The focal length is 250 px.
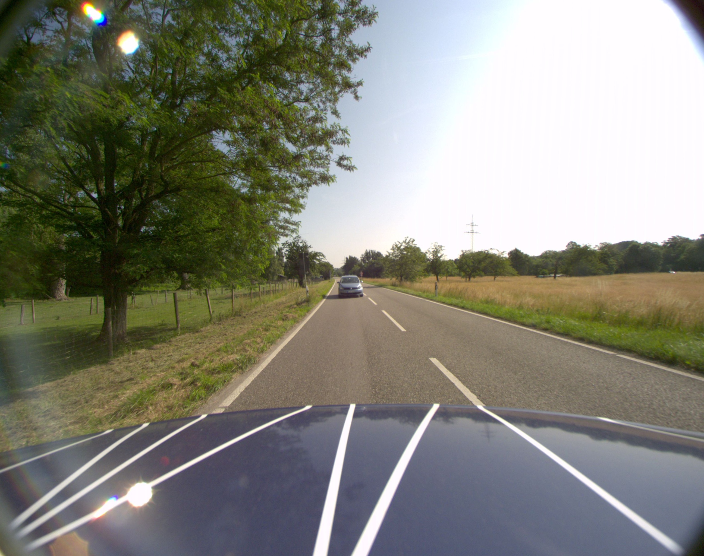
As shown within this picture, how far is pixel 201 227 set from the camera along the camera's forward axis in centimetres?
955

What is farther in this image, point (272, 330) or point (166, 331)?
point (166, 331)

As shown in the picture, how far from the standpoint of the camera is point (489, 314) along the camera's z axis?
28.2ft

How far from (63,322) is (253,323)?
17.4 metres

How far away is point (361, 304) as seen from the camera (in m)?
13.7

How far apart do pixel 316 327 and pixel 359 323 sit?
1466mm

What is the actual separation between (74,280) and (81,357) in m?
2.49

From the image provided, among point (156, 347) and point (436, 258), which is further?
point (436, 258)

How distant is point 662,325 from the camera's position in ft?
18.2

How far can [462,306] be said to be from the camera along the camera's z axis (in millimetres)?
10480

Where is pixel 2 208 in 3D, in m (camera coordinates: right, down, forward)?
(-10.04, -2.08, 7.08)

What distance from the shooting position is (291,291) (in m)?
26.8

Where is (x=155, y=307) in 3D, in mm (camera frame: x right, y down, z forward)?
(-19685, 2663, 24609)

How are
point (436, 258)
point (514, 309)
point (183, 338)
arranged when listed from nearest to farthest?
1. point (183, 338)
2. point (514, 309)
3. point (436, 258)

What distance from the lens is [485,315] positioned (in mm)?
8722

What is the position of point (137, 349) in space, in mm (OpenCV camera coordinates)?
(-7469, 2370, 8565)

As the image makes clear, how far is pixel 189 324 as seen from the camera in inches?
527

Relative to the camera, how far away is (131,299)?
878 cm

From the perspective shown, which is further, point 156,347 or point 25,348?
point 25,348

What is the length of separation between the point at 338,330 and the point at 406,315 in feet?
10.5

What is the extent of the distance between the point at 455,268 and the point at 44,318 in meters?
63.8

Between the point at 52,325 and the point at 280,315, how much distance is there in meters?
17.3

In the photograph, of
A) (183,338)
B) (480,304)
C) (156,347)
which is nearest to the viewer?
(156,347)
